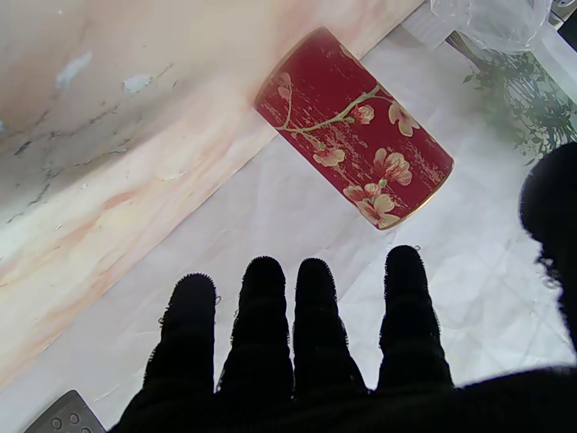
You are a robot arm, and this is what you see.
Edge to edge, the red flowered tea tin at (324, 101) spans 9.2 cm.
